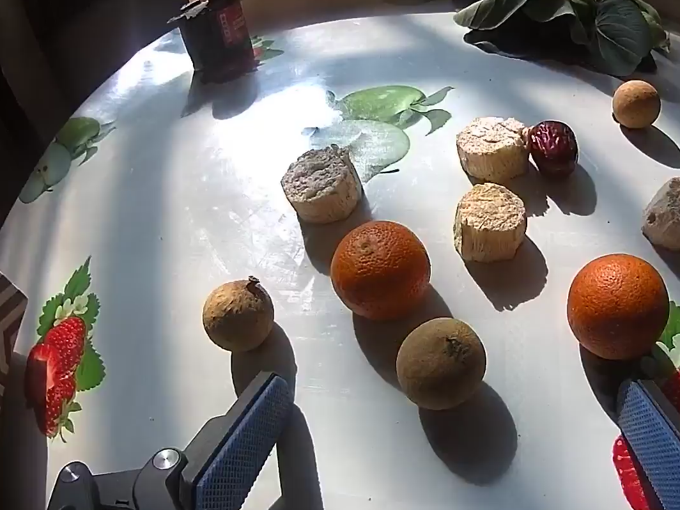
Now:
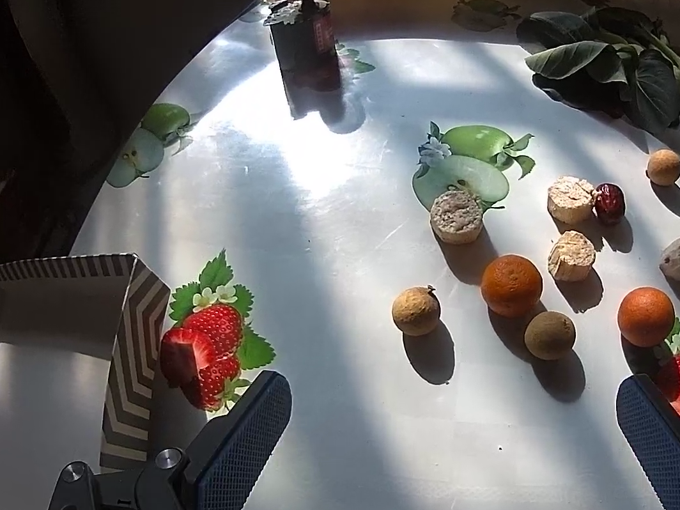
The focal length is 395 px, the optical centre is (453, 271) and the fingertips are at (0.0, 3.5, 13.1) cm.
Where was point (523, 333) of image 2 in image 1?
[396, 355]
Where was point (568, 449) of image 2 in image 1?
out of view
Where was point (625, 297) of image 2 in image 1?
[577, 275]
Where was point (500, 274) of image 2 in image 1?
[350, 249]
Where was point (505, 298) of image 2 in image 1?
[353, 286]
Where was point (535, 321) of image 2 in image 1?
[413, 335]
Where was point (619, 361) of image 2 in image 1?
[578, 388]
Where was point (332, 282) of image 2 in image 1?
[171, 284]
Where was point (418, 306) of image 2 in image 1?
[222, 306]
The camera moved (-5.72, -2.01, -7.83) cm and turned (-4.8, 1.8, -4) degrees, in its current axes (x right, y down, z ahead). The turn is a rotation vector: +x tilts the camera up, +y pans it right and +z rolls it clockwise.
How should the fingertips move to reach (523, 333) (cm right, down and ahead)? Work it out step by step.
Match in image 1: (396, 355)
Lens distortion: small
Without the rotation = (396, 355) rotated by (4.8, -1.8, 4) degrees = (380, 317)
Disparity in x = 380 - 523 = -143 px
Pixels from centre = 380 - 453 = -73 px
Depth = (focal length * move right - pixels from centre * move ahead) / disparity = (395 * (-5.72) - (-73) * (-7.83)) / (-143) = (-2259.4 - 571.59) / (-143) = -2830.99 / (-143) = 19.8 cm
Right of the camera = (x - centre x) * depth / focal length = (523 - 453) * 19.8 / 395 = 3.5 cm
Down from the camera = (y - centre y) * depth / focal length = (333 - 271) * 19.8 / 395 = 3.1 cm
Offset = (right, down, depth) - fingertips = (3.5, 3.1, 19.8) - (0.0, 3.5, 13.1) = (3.5, -0.4, 6.7) cm
Would the fingertips close on that exact spot? no
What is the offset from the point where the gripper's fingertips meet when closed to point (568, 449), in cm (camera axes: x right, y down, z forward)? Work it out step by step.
Match in image 1: out of view, so can't triangulate
Depth by eye ~ 17.3 cm
Right of the camera ~ 5.6 cm
Down from the camera ~ 8.7 cm
Offset = (right, down, depth) - fingertips = (5.6, 8.7, 17.3) - (0.0, 3.5, 13.1) = (5.6, 5.2, 4.2) cm
Would the fingertips close on that exact spot? no
